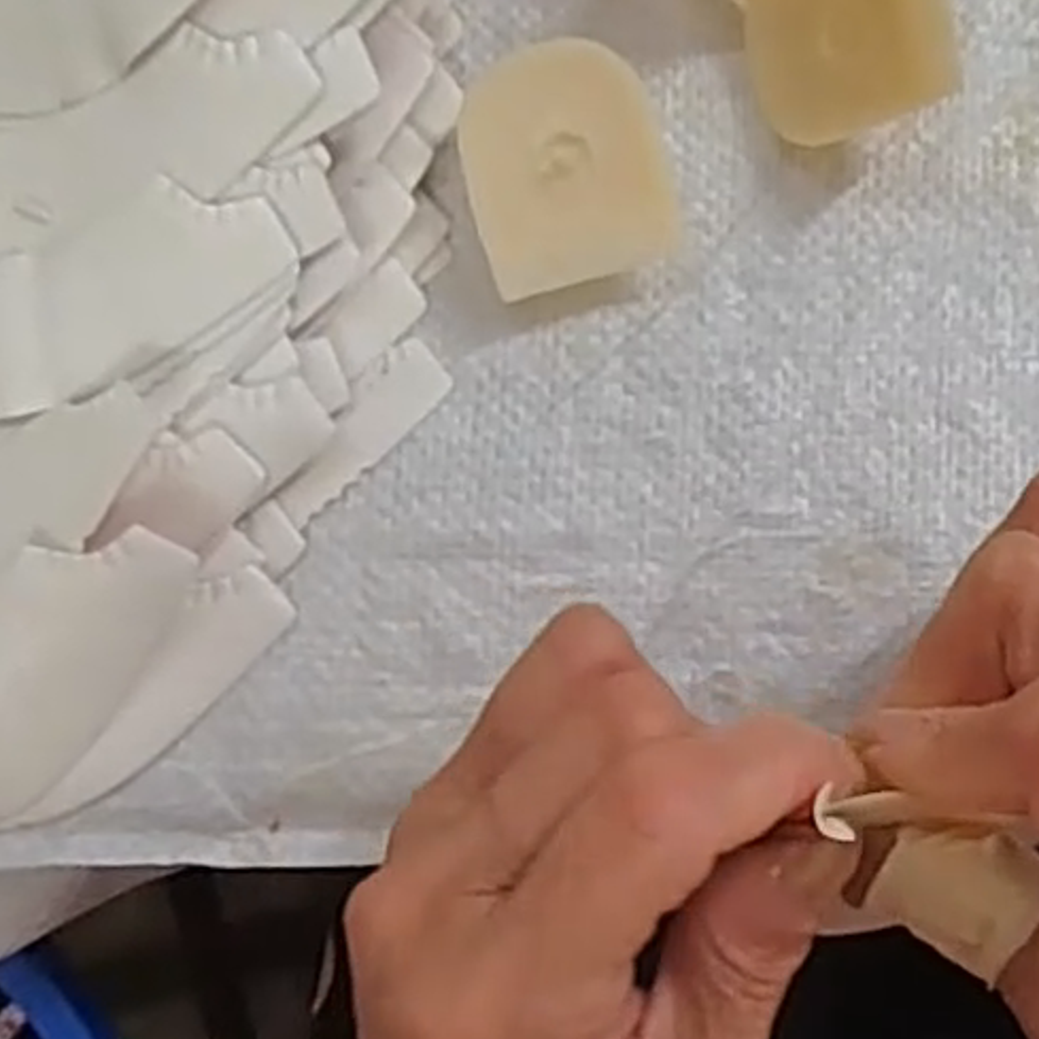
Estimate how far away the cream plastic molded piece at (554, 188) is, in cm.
27.5
